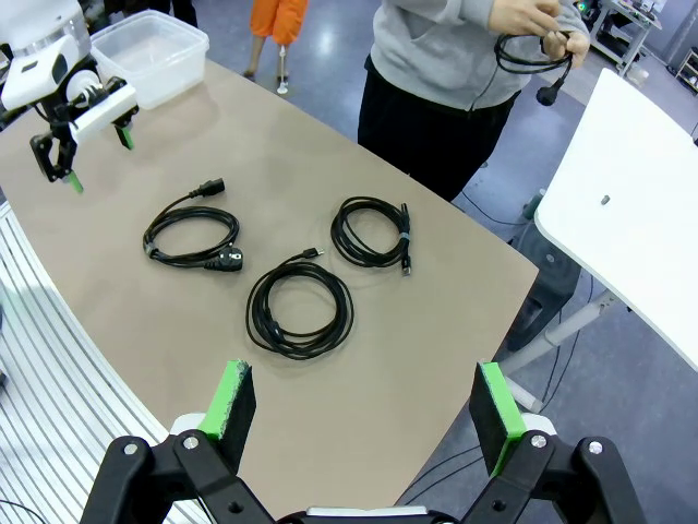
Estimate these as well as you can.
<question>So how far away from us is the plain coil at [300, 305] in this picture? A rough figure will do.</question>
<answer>58 centimeters</answer>
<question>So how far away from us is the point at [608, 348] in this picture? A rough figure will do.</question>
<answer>160 centimeters</answer>
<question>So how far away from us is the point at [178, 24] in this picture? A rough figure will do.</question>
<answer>77 centimeters</answer>
